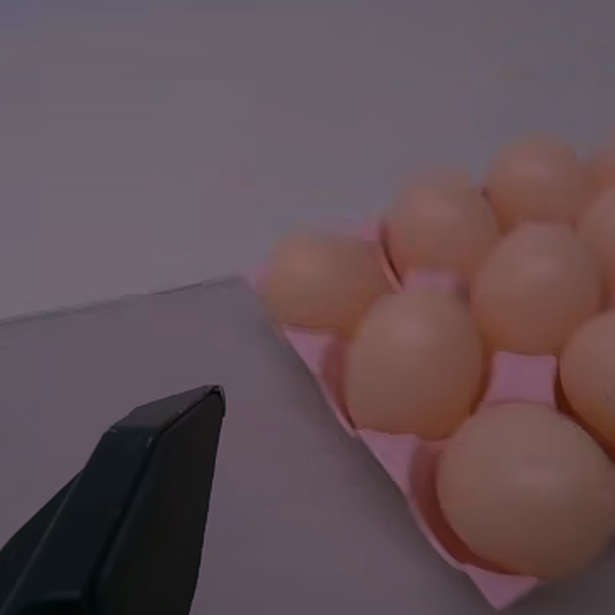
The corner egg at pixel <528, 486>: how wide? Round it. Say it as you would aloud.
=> four centimetres
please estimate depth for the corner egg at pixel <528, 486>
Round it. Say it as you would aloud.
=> fifteen centimetres
